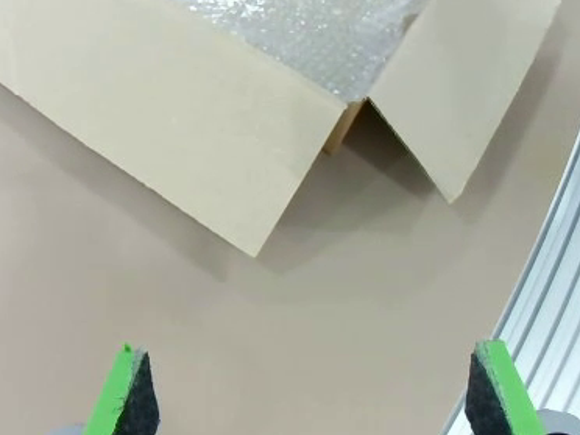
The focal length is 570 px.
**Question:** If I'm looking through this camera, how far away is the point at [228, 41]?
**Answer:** 36.6 cm.

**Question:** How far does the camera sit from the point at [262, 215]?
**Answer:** 39.4 cm.

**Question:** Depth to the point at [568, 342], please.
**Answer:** 58.3 cm.

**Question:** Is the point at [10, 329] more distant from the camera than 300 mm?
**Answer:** Yes.

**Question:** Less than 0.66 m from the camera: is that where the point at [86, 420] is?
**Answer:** Yes.

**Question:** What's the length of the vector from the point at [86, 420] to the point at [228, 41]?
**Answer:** 30.1 cm.

